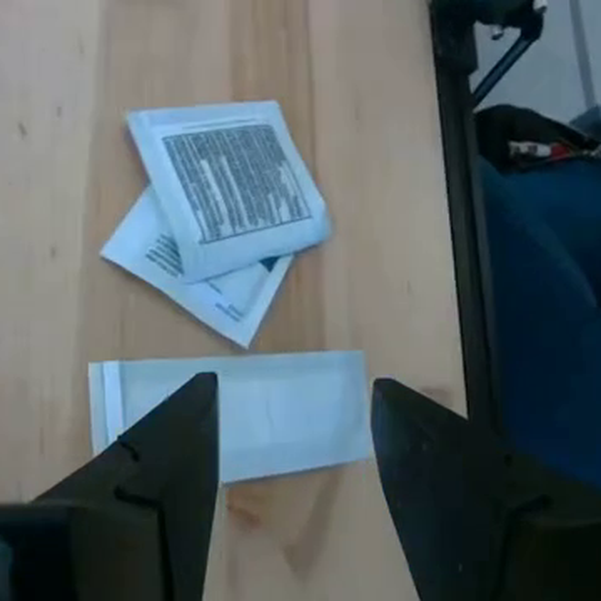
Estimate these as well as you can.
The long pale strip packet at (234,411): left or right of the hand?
left
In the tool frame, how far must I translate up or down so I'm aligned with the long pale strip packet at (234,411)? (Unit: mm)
down by 27 mm
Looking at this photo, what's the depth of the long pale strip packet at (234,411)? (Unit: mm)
around 156 mm
